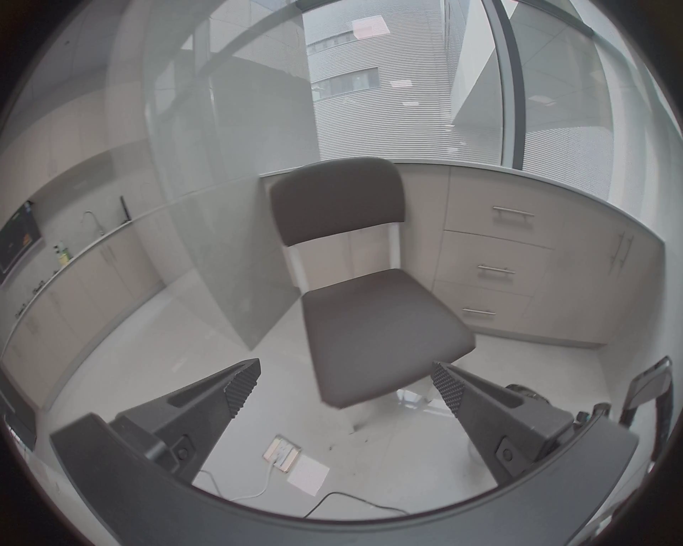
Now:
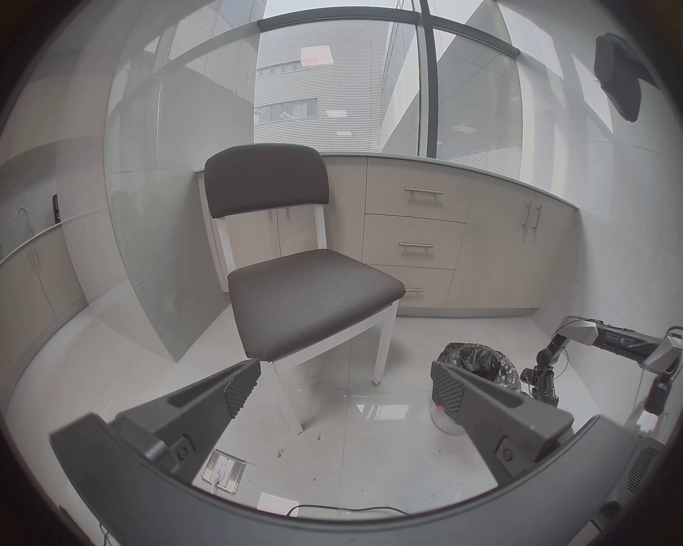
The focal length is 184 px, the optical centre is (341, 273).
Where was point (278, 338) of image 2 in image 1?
[349, 394]
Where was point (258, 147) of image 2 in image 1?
[328, 166]
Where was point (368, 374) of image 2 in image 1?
[421, 389]
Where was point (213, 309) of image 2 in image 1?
[285, 302]
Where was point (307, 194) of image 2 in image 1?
[382, 214]
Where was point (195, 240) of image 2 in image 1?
[267, 244]
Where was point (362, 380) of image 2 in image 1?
[415, 395]
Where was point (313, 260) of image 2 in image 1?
[384, 288]
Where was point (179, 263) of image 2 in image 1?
[253, 268]
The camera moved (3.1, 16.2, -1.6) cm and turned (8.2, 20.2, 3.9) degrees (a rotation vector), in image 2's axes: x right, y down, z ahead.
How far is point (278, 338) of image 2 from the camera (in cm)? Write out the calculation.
In image 1: (349, 394)
Lens distortion: too large to triangulate
Depth: about 27.3 cm
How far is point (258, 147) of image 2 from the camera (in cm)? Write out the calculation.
In image 1: (328, 166)
Lens distortion: too large to triangulate
Depth: about 43.9 cm
